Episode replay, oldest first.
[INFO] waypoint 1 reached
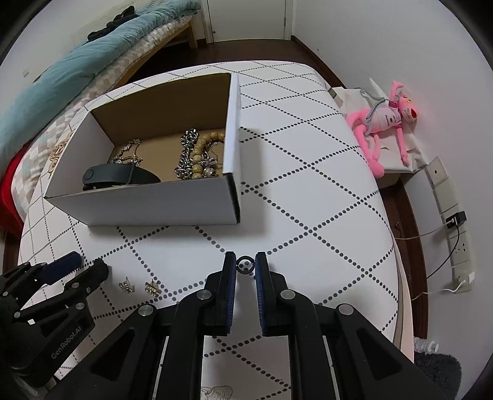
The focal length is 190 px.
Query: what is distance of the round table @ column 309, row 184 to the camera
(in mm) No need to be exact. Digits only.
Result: 167
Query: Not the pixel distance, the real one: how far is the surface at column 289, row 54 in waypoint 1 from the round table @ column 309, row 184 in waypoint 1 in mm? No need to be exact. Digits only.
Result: 1733
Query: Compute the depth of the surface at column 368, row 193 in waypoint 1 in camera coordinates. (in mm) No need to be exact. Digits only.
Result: 159
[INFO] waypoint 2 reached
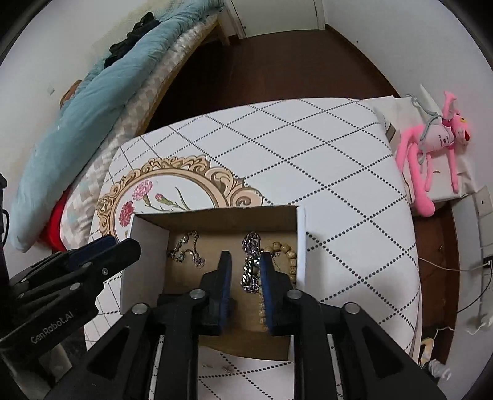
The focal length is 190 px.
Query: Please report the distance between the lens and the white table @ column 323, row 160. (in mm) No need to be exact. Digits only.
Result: 219
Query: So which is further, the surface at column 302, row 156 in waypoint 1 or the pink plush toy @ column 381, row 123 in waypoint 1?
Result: pink plush toy @ column 381, row 123 in waypoint 1
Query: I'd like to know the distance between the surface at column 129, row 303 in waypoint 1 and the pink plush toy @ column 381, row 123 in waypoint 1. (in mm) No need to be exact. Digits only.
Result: 769
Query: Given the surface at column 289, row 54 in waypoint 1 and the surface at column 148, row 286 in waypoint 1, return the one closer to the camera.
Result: surface at column 148, row 286 in waypoint 1
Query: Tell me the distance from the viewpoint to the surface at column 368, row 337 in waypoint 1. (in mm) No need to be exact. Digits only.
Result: 44
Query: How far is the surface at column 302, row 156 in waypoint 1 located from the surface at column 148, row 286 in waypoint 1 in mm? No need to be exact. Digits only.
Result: 187
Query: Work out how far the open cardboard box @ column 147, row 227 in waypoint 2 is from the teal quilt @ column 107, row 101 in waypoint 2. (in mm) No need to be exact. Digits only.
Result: 446
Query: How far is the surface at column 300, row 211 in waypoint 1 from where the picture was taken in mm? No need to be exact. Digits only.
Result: 156
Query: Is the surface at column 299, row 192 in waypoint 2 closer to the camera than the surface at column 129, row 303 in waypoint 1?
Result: No.
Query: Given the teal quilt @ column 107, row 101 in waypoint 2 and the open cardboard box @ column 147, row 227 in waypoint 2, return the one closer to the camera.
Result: open cardboard box
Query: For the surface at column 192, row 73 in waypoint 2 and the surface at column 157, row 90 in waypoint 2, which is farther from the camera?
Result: surface at column 192, row 73 in waypoint 2
